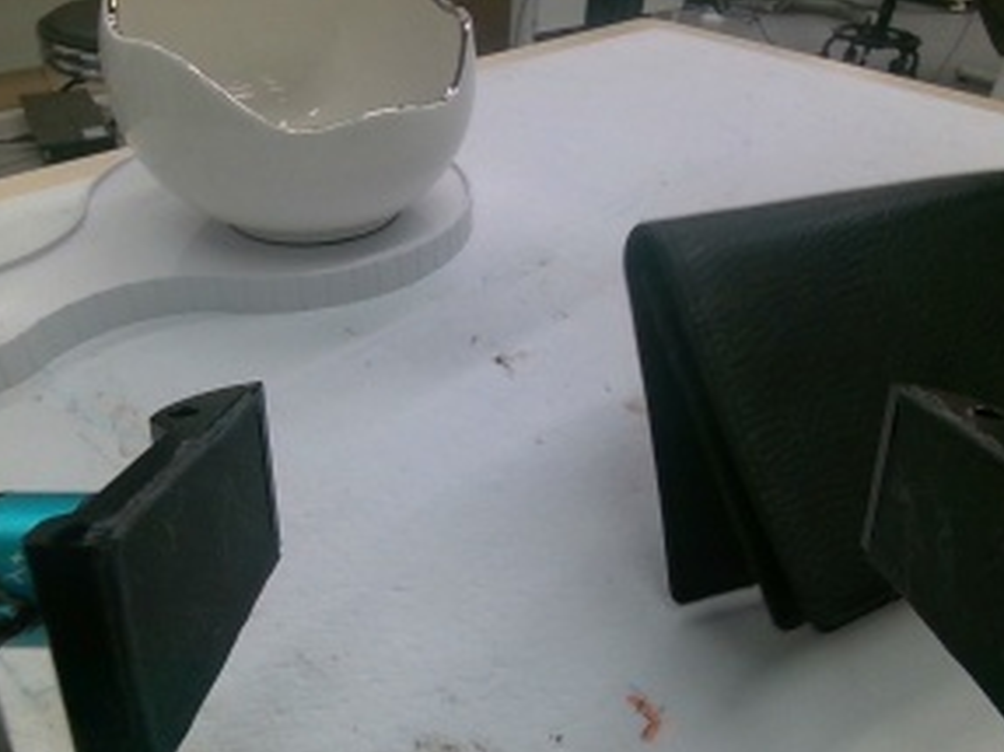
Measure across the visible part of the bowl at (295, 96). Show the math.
Physical span ≈ 12.3 cm
Edges: (120, 120), (467, 120)
Span in pixels = 467 - 120 = 347 px
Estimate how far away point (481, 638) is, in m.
0.18
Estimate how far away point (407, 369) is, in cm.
26.8
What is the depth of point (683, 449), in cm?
18.1
